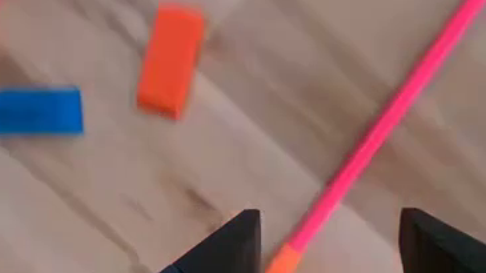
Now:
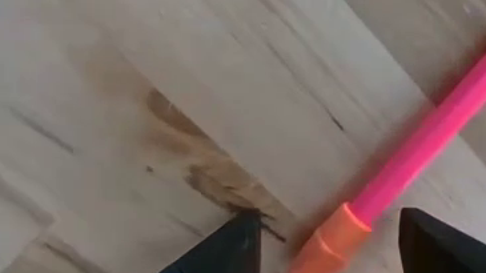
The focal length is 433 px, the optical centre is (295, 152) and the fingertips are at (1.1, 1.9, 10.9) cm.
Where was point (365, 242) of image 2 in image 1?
[302, 265]
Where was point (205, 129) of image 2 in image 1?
[214, 205]
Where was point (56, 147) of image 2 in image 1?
[142, 216]
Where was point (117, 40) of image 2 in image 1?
[173, 167]
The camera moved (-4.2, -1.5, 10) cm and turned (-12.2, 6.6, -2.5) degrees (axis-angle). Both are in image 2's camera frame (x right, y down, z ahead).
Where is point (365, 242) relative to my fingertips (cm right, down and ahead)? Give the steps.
Same point in image 1: (302, 265)
Lens distortion: small
With the camera's turn undone = (302, 265) rotated by (12.2, -6.6, 2.5) degrees = (250, 170)
Disparity in x = 250 − 365 = -115 px
Pixels from centre = 250 − 295 = -45 px
Depth = (focal length × move right − pixels from centre × move ahead) / disparity = (433 × (-4.2) − (-45) × 10) / (-115) = (-1818.6 − (-450)) / (-115) = -1368.6 / (-115) = 11.9 cm
Right of the camera = (x − centre x) × depth / focal length = (365 − 295) × 11.9 / 433 = 1.9 cm
Down from the camera = (y − centre y) × depth / focal length = (242 − 152) × 11.9 / 433 = 2.5 cm
Offset = (right, down, depth) − fingertips = (1.9, 2.5, 11.9) − (1.1, 1.9, 10.9) = (0.8, 0.6, 1.0) cm
If I closed now, would that point be between the fingertips? maybe
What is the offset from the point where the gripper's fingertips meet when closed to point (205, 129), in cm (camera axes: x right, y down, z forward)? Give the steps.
Same point in image 1: (214, 205)
Lens distortion: small
With the camera's turn undone = (214, 205) rotated by (12.2, -6.6, 2.5) degrees = (161, 108)
Disparity in x = 161 − 205 = -44 px
Pixels from centre = 161 − 295 = -134 px
Depth = (focal length × move right − pixels from centre × move ahead) / disparity = (433 × (-4.2) − (-134) × 10) / (-44) = (-1818.6 − (-1340)) / (-44) = -478.6 / (-44) = 10.9 cm
Right of the camera = (x − centre x) × depth / focal length = (205 − 295) × 10.9 / 433 = -2.3 cm
Down from the camera = (y − centre y) × depth / focal length = (129 − 152) × 10.9 / 433 = -0.6 cm
Offset = (right, down, depth) − fingertips = (-2.3, -0.6, 10.9) − (1.1, 1.9, 10.9) = (-3.4, -2.5, 0.0) cm
If I closed now, would that point be between the fingertips? no
